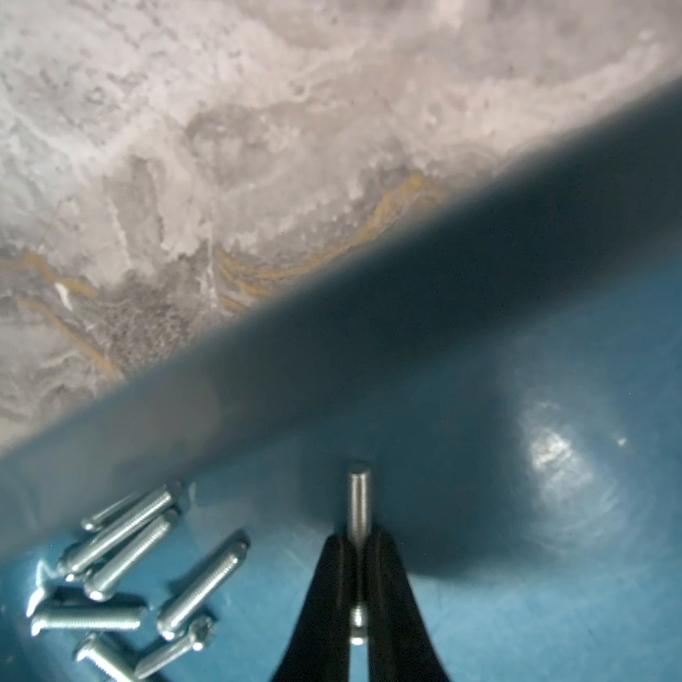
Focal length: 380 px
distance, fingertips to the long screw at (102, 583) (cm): 8
